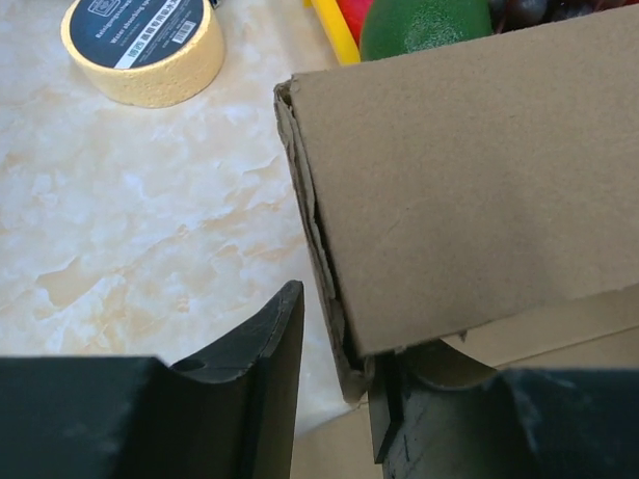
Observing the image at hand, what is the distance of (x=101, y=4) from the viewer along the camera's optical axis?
0.956ft

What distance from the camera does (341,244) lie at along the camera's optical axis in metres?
0.078

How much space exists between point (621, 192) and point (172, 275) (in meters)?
0.240

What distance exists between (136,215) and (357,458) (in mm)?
206

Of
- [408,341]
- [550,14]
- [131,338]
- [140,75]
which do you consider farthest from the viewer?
[140,75]

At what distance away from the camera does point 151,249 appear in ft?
0.876

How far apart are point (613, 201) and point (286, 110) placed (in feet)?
0.225

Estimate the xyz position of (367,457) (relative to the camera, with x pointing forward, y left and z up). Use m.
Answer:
(0.217, -0.026, -0.118)

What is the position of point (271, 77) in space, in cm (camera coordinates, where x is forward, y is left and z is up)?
(31.0, 3.6, 12.4)

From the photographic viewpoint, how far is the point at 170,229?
0.272m

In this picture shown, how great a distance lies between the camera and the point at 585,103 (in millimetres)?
83

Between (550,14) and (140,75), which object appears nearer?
(550,14)

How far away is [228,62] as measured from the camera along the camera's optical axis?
0.317 m

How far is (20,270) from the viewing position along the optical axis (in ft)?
0.876

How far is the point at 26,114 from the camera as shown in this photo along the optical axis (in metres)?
0.310

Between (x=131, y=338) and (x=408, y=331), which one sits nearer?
(x=408, y=331)

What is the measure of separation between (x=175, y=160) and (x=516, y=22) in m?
0.231

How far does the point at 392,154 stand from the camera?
0.082 m

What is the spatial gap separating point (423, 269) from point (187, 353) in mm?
204

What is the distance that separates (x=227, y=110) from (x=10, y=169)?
0.160m

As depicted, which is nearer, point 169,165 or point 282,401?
point 282,401

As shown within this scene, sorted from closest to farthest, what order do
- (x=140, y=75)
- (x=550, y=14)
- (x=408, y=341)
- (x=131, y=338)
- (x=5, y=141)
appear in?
(x=408, y=341), (x=550, y=14), (x=131, y=338), (x=140, y=75), (x=5, y=141)

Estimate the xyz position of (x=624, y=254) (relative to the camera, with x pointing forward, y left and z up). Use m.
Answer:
(0.076, -0.059, -0.003)
